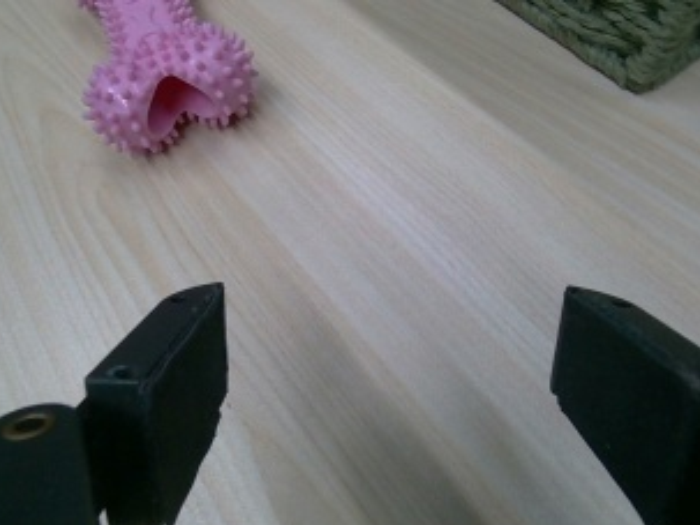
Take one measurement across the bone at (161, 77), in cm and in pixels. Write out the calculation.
Real size ~ 5.3 cm
Edge pixels: (91, 77), (255, 77)
Size in pixels = 255 - 91 = 164 px
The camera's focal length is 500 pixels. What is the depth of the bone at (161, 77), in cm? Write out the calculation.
Distance = focal length * real size / size in pixels = 500 * 5.3 / 164 = 16.2 cm
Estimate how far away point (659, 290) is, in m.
0.140
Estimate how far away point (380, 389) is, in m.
0.137
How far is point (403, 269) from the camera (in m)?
0.152
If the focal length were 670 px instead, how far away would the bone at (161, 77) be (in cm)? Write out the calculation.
Distance = focal length * real size / size in pixels = 670 * 5.3 / 164 = 21.7 cm
